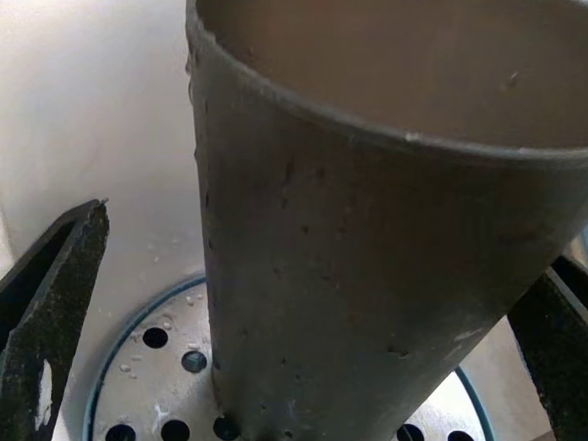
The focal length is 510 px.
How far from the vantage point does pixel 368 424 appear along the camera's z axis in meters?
0.123

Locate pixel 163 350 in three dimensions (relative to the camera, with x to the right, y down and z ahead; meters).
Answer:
(-0.046, 0.046, 0.173)

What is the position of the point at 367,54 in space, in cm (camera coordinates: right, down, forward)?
(1.7, -3.8, 12.0)

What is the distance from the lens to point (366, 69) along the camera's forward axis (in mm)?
121

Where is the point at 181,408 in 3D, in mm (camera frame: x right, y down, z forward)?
(-37, 62, 160)

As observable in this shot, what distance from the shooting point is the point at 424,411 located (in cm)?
17.0

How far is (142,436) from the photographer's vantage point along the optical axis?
151 mm

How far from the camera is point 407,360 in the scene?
0.097 m

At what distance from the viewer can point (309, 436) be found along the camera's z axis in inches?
5.10

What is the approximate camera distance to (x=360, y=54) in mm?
119

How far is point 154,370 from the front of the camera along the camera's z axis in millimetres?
167

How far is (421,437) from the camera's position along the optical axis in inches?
6.43
